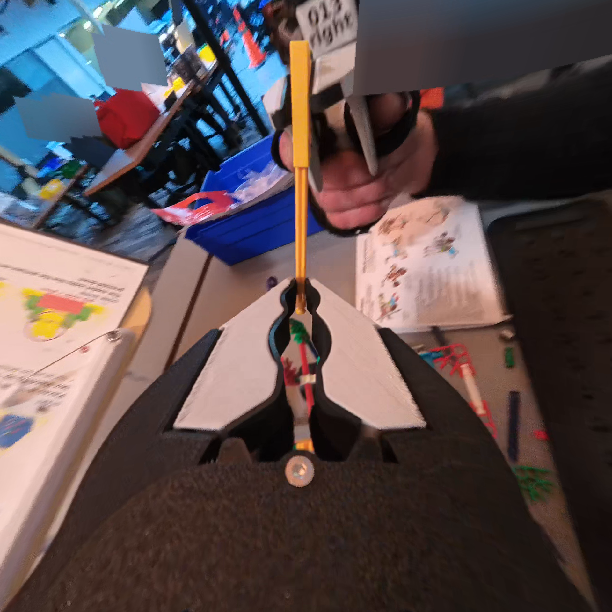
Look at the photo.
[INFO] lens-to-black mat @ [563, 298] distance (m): 0.23
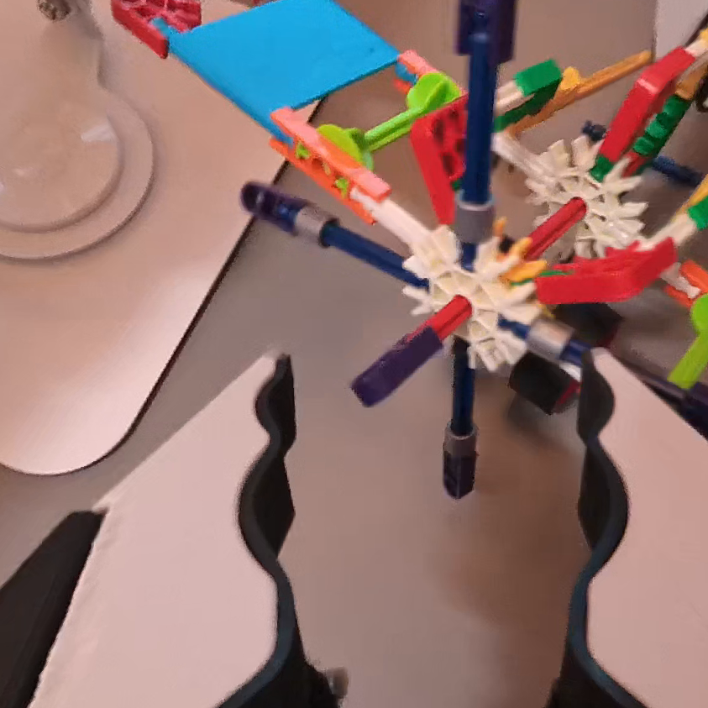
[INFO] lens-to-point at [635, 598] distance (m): 0.07
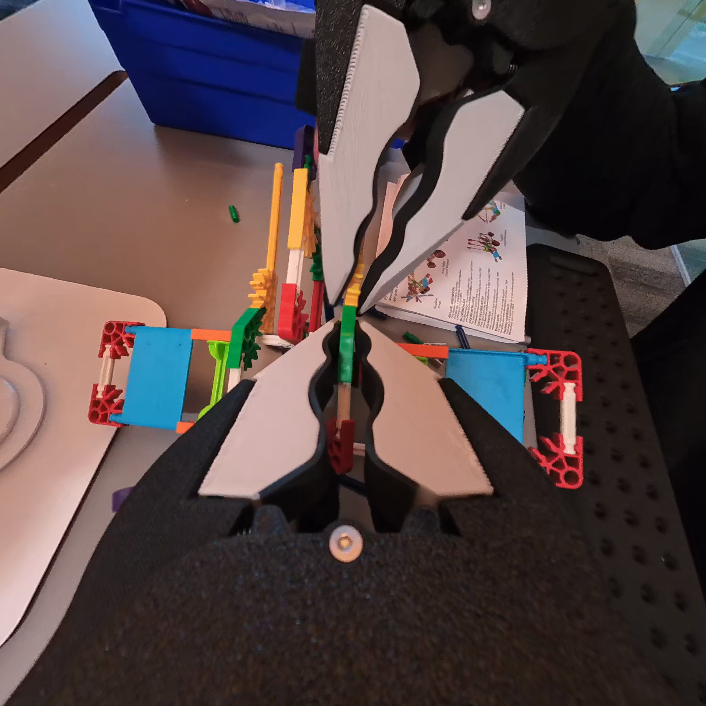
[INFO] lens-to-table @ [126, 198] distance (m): 0.28
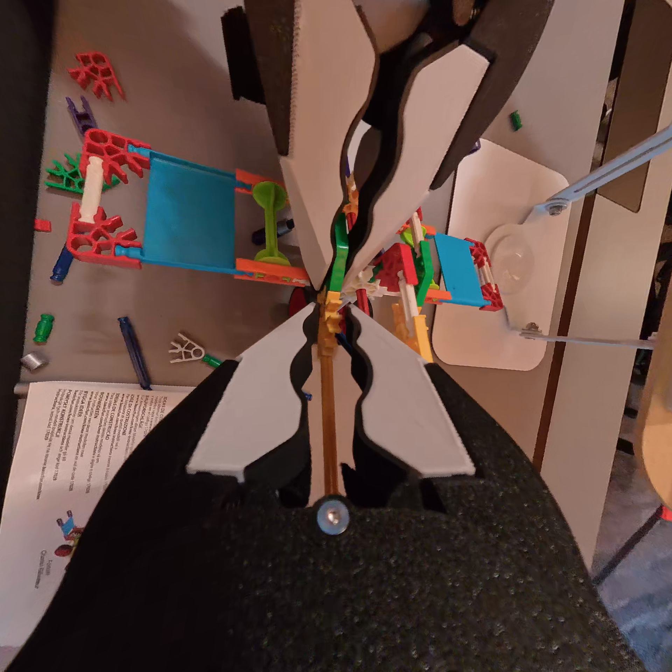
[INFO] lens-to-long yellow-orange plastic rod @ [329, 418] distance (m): 0.13
